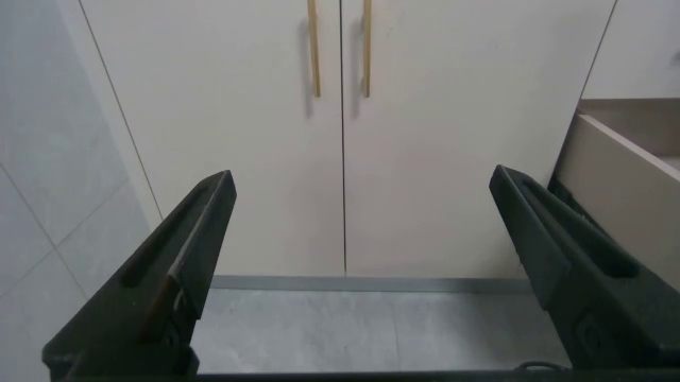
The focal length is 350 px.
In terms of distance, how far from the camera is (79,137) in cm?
57.8

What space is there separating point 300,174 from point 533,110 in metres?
0.443

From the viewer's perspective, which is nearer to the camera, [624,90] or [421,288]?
[624,90]

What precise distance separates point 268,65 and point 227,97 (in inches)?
3.76

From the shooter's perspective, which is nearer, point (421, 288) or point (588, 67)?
point (588, 67)

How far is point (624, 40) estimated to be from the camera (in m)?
0.529

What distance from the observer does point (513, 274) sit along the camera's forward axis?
0.832m

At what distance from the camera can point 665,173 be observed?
43.7 centimetres

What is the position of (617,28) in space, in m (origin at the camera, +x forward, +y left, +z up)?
(0.518, -0.426, 0.256)

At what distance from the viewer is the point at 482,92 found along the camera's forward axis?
58.1cm

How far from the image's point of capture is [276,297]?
3.071 ft

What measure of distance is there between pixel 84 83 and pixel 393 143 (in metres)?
0.553

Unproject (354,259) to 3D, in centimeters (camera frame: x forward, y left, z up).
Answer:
(82.7, -3.5, -15.5)

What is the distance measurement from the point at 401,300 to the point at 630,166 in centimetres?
60.0

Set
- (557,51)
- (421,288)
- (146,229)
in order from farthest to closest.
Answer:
(421,288) > (146,229) > (557,51)

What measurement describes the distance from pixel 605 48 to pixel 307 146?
515mm

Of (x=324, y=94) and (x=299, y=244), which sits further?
(x=299, y=244)

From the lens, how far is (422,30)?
529mm

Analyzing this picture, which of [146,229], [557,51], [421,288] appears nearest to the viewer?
[557,51]

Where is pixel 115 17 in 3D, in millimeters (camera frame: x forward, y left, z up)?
(534, 355, 281)

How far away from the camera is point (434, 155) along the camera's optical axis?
0.654m

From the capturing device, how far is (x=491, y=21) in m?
0.518

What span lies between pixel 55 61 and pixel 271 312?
2.283 feet
